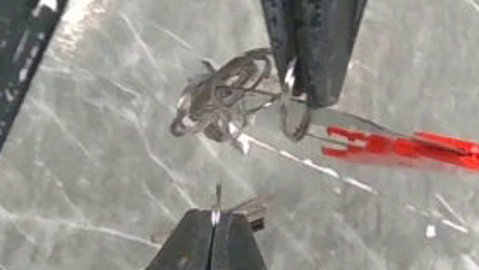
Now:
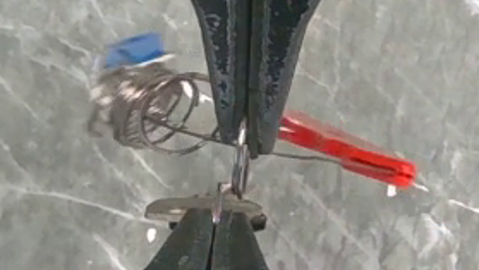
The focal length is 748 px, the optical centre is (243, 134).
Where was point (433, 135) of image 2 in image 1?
[471, 176]
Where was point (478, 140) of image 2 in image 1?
out of view
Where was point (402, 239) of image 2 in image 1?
out of view
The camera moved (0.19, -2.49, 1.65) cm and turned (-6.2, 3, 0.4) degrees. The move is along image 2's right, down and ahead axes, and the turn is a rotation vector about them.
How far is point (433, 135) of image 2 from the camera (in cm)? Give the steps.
Match in image 1: (471, 176)
Lens distortion: small
With the camera's turn undone = (471, 176) rotated by (6.2, -3, -0.4) degrees = (429, 94)
Disparity in y = 94 − 135 = -41 px
Pixels from centre = 94 − 134 = -40 px
Depth = (focal length × move down − pixels from centre × move ahead) ÷ disparity = (748 × (-2.49) − (-40) × 1.65) ÷ (-41) = (-1862.52 − (-66)) ÷ (-41) = -1796.52 ÷ (-41) = 43.8 cm
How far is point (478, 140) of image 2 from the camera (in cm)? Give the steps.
Match in image 1: out of view, so can't triangulate
Depth ≈ 44.5 cm
